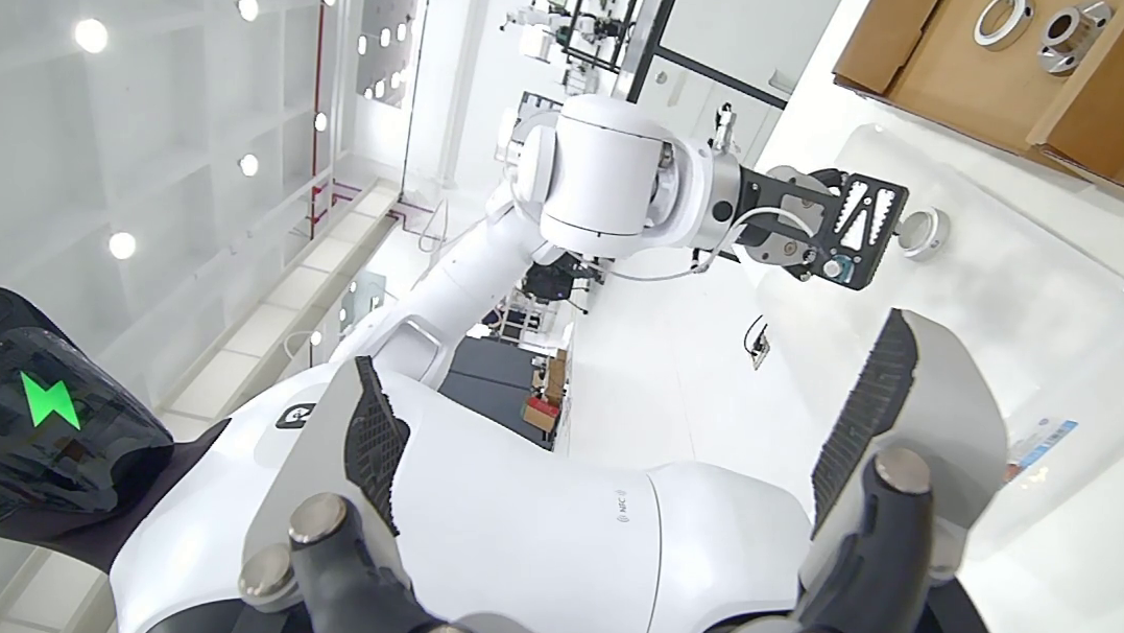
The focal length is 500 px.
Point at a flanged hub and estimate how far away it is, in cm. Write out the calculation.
Position in the image: (1075, 37)
Endpoints: (1045, 70), (1091, 2)
Apparent size = √((1091 − 1045)² + (70 − 2)²) = 82 px
Physical size ≈ 5.4 cm
Distance from the camera = focal length × physical size ÷ apparent size = 500 × 5.4 ÷ 82 = 32.9 cm
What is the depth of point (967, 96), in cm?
44.3
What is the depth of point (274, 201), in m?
6.173
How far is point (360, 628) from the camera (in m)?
0.063
